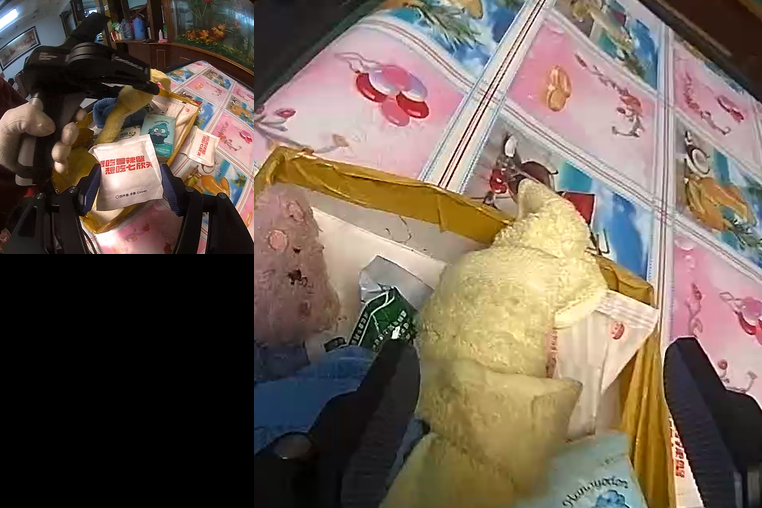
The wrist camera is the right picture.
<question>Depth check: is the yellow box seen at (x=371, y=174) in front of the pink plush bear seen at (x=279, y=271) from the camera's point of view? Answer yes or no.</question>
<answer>no</answer>
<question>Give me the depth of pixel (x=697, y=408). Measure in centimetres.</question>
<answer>9.3</answer>
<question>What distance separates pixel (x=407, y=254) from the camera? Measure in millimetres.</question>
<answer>214</answer>
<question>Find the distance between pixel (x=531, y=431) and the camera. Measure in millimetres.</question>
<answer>135</answer>
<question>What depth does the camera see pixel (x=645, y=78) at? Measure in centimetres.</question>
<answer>44.3</answer>
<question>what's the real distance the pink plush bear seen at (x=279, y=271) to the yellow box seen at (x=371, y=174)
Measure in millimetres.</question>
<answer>60</answer>
